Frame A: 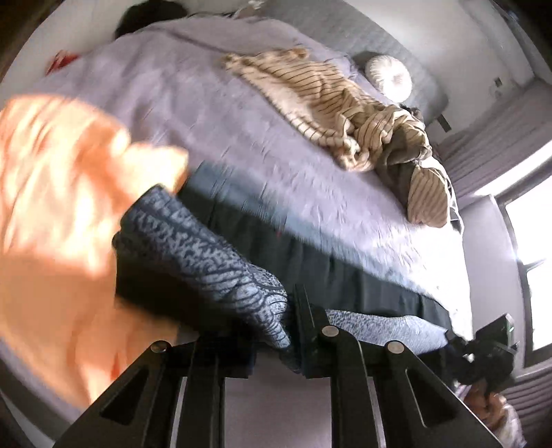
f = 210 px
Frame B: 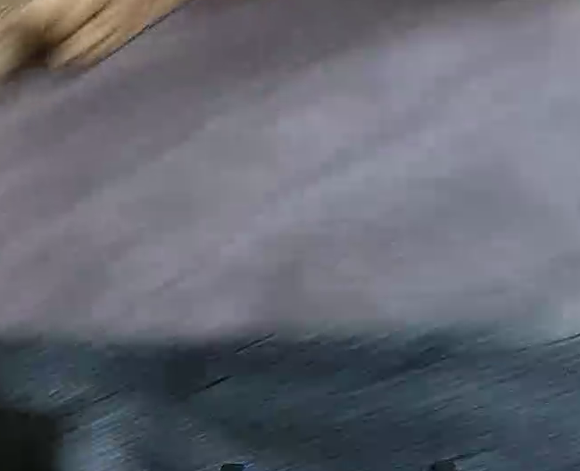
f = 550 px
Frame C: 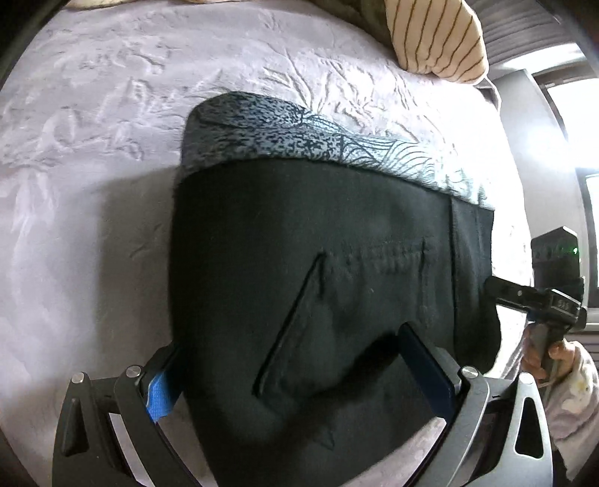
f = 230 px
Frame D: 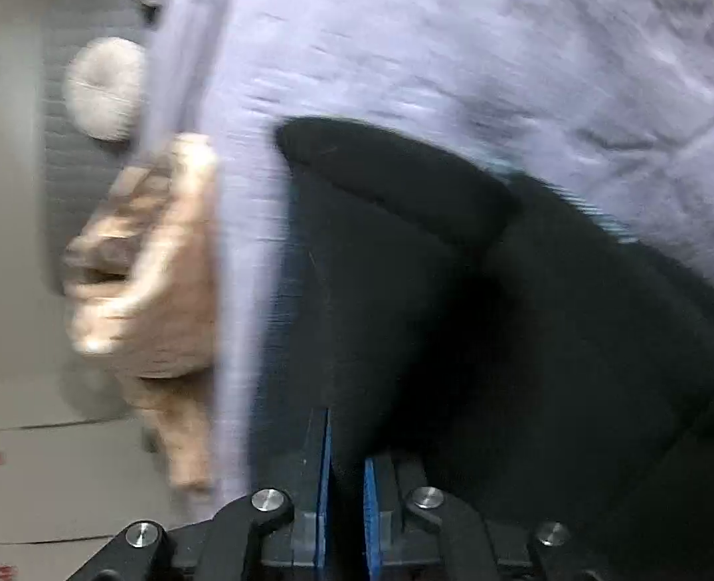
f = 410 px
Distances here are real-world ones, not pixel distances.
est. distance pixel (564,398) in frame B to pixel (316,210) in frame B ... 12.9 cm
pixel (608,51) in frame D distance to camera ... 8.0 cm
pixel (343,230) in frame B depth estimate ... 23.1 cm
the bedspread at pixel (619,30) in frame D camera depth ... 7.3 cm
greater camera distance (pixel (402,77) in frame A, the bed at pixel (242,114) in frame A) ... pixel (402,77) in frame A
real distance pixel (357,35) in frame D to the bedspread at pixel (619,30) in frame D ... 12.1 cm
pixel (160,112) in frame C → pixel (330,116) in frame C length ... 9.6 cm
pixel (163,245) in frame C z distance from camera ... 9.2 cm
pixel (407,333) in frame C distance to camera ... 8.9 cm
